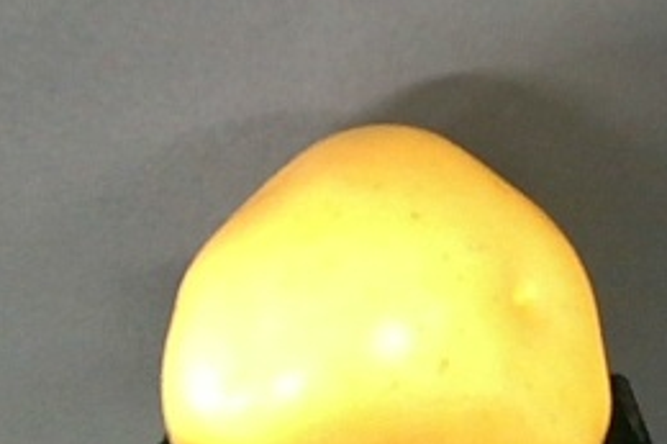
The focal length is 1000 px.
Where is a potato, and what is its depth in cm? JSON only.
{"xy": [388, 370], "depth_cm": 11.6}
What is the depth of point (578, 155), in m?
0.156
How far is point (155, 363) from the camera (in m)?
0.178
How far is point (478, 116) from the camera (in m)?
0.154
